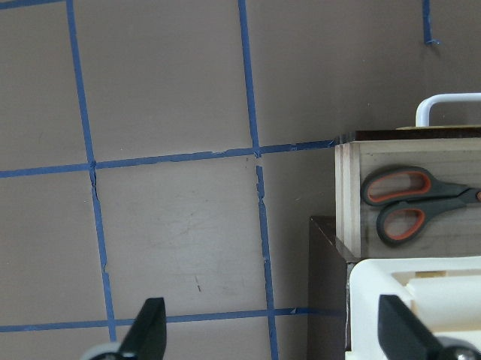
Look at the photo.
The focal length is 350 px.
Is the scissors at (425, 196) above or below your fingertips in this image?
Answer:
above
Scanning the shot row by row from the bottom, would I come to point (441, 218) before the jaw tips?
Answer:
no
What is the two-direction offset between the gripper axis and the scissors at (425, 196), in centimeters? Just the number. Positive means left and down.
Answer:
[-17.6, -2.0]
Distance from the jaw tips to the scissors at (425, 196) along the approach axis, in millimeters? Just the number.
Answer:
201
